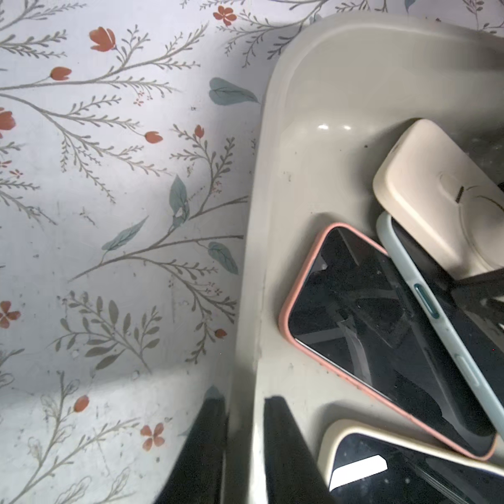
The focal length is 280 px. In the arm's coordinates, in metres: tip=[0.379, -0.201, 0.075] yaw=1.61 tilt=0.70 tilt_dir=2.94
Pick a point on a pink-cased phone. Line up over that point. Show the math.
Pink-cased phone: at (361, 322)
Going straight down, the gripper lands at: (240, 411)
Gap right in the image ≈ 0.077 m
Gap up in the image ≈ 0.026 m
Image right, in the arm's axes = (cos(yaw), sin(yaw)) = (cos(1.61), sin(1.61)) = (-0.039, 0.999)
Image up, in the arm's axes = (-sin(yaw), cos(yaw)) = (-0.999, -0.039)
Move = gap right × image right + gap up × image up = 0.077 × (-0.039, 0.999) + 0.026 × (-0.999, -0.039) = (-0.029, 0.076) m
Target = tip + move = (0.379, -0.201) + (-0.029, 0.076) = (0.350, -0.125) m
Distance to move = √((-0.029)² + 0.076²) = 0.081 m
Lined up to begin with (within 0.02 m)? 0.081 ≥ 0.02, so no
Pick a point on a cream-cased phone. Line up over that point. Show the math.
Cream-cased phone: at (427, 187)
Going straight down, the gripper lands at: (240, 411)
Gap right in the image ≈ 0.112 m
Gap up in the image ≈ 0.095 m
Image right, in the arm's axes = (cos(yaw), sin(yaw)) = (cos(1.61), sin(1.61)) = (-0.039, 0.999)
Image up, in the arm's axes = (-sin(yaw), cos(yaw)) = (-0.999, -0.039)
Move = gap right × image right + gap up × image up = 0.112 × (-0.039, 0.999) + 0.095 × (-0.999, -0.039) = (-0.099, 0.108) m
Target = tip + move = (0.379, -0.201) + (-0.099, 0.108) = (0.280, -0.093) m
Distance to move = √((-0.099)² + 0.108²) = 0.147 m
Lined up to begin with (within 0.02 m)? 0.147 ≥ 0.02, so no
